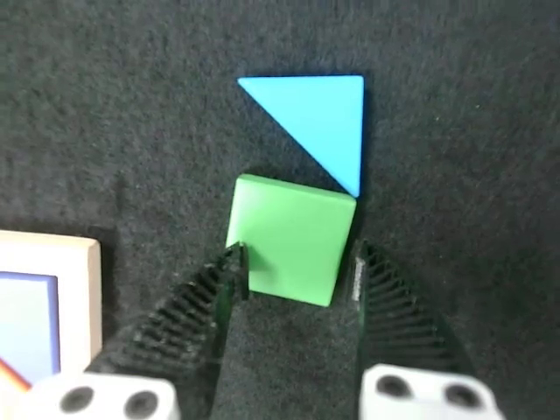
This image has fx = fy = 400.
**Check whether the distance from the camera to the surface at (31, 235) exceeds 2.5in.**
yes

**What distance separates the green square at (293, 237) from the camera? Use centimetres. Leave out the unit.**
11.8

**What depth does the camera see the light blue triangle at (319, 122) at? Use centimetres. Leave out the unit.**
11.1

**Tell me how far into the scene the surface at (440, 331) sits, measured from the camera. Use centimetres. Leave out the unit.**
9.0

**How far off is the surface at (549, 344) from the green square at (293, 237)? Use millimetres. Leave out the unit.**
99

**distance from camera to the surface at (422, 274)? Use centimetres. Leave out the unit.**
13.1

